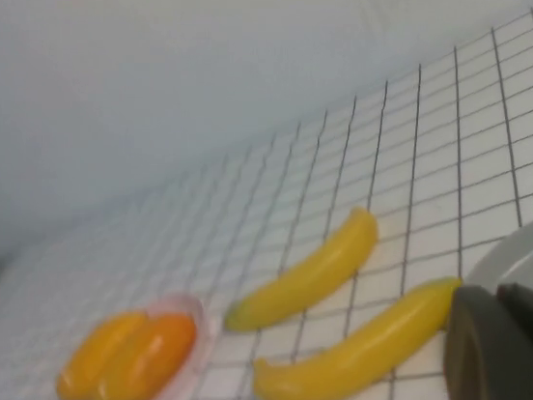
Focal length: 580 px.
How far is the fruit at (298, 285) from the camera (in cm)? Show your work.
Physical size ~ 16.1 cm
Edges: (242, 330), (376, 224)
Size in the image = sqrt((376 - 242)**2 + (330 - 224)**2) = 171 px
Distance from the camera = focal length * physical size / size in the image = 580 * 16.1 / 171 = 54.6 cm
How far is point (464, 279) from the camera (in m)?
0.428
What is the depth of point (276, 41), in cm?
76.6
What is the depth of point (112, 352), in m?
0.584
